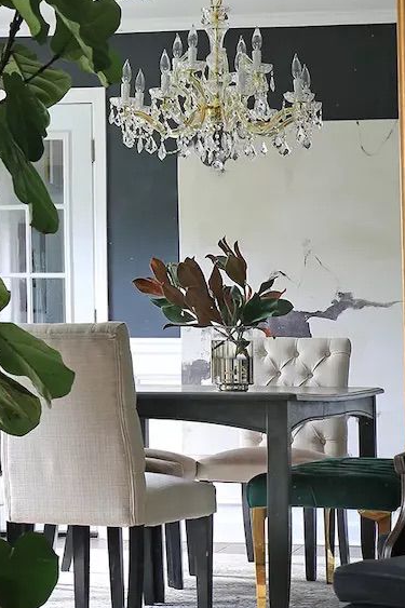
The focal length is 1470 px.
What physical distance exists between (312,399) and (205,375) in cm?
25

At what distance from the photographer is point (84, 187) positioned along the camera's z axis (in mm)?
3423

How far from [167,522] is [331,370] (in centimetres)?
52

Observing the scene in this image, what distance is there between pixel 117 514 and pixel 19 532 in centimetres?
25

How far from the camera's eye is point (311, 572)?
3322mm

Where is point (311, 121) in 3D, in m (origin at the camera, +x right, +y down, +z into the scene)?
(0.24, -0.41, 3.34)

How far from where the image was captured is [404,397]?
330 cm

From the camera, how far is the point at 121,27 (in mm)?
3396

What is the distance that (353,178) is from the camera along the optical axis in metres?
3.32

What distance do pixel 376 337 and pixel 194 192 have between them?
523mm

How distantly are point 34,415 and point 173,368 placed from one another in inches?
18.7

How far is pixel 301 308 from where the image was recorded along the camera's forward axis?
3333 millimetres

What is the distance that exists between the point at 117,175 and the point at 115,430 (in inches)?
23.4

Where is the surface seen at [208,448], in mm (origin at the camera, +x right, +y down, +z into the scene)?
(15, 336, 3411)

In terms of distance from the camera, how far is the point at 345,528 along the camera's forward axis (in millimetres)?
3324

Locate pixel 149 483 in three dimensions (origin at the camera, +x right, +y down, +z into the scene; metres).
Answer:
(-0.12, 0.42, 3.44)

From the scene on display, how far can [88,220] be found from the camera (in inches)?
135

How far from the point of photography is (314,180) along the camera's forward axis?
10.9ft
